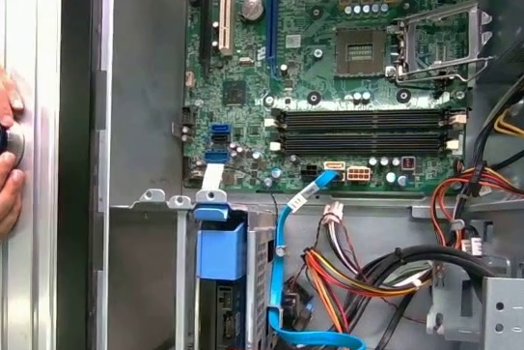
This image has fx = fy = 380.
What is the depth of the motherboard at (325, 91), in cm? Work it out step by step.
True span ≈ 24.3 cm
Opposite edges: (185, 91), (467, 91)
Span in pixels = 467 - 185 = 282 px
Depth = focal length · true span / span in pixels = 380 · 24.3 / 282 = 32.7 cm
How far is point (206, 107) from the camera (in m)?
0.351
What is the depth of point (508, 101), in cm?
28.7
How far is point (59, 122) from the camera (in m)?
0.203
